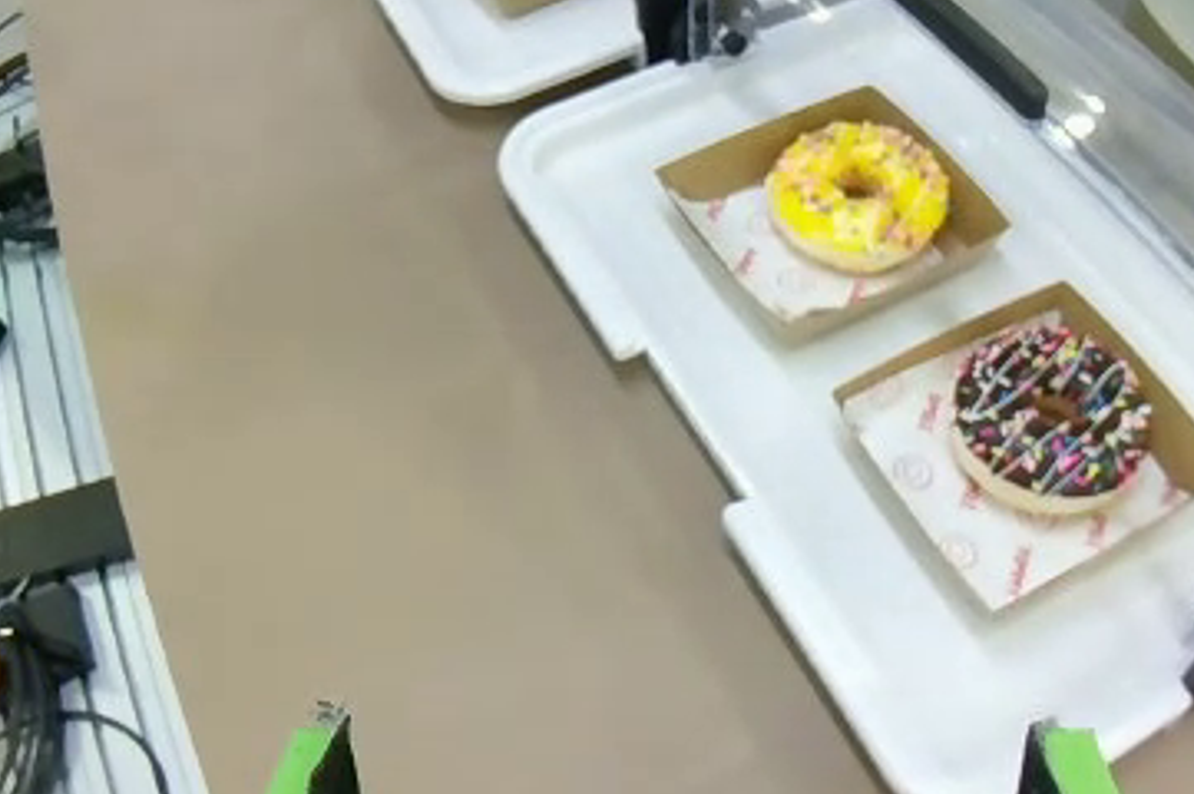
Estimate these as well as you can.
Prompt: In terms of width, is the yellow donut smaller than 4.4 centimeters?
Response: no

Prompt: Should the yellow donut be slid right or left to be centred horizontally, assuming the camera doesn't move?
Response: left

